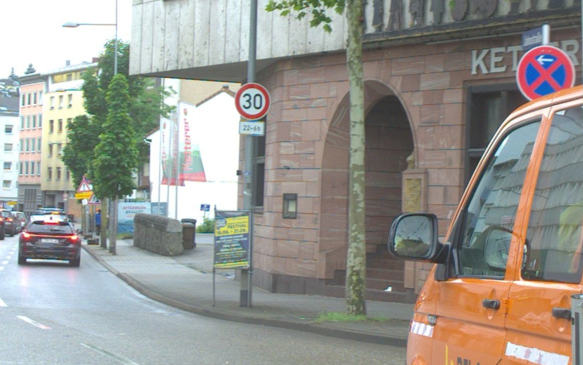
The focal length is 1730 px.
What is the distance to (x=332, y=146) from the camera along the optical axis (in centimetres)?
3229

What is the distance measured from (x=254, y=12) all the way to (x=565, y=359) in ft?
96.4

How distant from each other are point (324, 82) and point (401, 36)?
304cm

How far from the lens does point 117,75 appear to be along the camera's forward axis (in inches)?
2801

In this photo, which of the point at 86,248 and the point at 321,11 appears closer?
the point at 321,11

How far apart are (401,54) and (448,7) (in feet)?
6.42

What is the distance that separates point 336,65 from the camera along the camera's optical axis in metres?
32.3

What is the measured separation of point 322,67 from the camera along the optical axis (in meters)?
32.7

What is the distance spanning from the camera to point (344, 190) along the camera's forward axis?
32079 millimetres

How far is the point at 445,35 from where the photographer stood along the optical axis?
1127 inches

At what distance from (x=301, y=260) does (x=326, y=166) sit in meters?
1.96

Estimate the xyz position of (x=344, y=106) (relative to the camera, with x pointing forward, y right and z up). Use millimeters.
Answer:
(31987, 974, 1392)

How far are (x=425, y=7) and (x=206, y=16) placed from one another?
8.20 m

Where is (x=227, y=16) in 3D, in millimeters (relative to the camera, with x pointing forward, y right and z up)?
(35453, -1312, 3365)

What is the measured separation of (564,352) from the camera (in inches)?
215

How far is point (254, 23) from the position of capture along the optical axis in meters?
34.4

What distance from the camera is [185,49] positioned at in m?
37.1

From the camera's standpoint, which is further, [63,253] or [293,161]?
[63,253]

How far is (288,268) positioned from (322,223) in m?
1.49

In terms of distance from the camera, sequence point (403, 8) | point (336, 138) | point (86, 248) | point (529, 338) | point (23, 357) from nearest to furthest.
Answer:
point (529, 338)
point (23, 357)
point (403, 8)
point (336, 138)
point (86, 248)

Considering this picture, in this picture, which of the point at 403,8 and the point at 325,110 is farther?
the point at 325,110

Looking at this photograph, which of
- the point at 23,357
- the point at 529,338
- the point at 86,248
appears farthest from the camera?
the point at 86,248

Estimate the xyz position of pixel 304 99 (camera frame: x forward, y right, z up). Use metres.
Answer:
(33.21, 0.25, 1.57)
